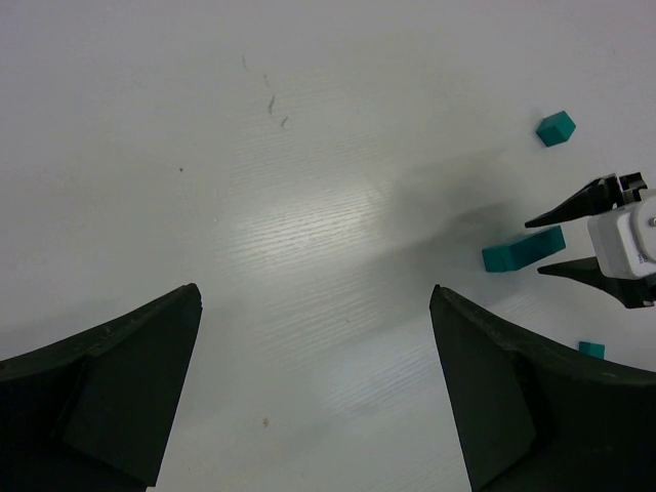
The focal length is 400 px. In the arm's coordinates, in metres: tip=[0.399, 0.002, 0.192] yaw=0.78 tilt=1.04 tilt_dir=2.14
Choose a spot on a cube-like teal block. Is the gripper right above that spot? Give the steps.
Cube-like teal block: at (555, 130)
Where the gripper would land: (244, 297)
Gap right in the picture: about 0.331 m
Gap up in the picture: about 0.181 m
Picture right, in the arm's axes = (cos(yaw), sin(yaw)) = (cos(0.78), sin(0.78)) = (0.711, 0.703)
Picture up, in the arm's axes = (-sin(yaw), cos(yaw)) = (-0.703, 0.711)
Move = gap right * picture right + gap up * picture up = 0.331 * (0.711, 0.703) + 0.181 * (-0.703, 0.711) = (0.108, 0.361) m
Goal = tip + move = (0.399, 0.002) + (0.108, 0.361) = (0.507, 0.363) m
Distance to move = sqrt(0.108^2 + 0.361^2) = 0.377 m
Lined up (within 0.02 m)? 0.377 >= 0.02, so no
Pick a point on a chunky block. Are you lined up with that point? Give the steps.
Chunky block: at (508, 256)
Where the gripper would land: (244, 297)
Gap right in the picture: about 0.251 m
Gap up in the picture: about 0.039 m
Picture right, in the arm's axes = (cos(yaw), sin(yaw)) = (cos(0.78), sin(0.78)) = (0.711, 0.703)
Picture up, in the arm's axes = (-sin(yaw), cos(yaw)) = (-0.703, 0.711)
Move = gap right * picture right + gap up * picture up = 0.251 * (0.711, 0.703) + 0.039 * (-0.703, 0.711) = (0.151, 0.204) m
Goal = tip + move = (0.399, 0.002) + (0.151, 0.204) = (0.550, 0.206) m
Distance to move = sqrt(0.151^2 + 0.204^2) = 0.254 m
Lined up (within 0.02 m)? 0.254 >= 0.02, so no
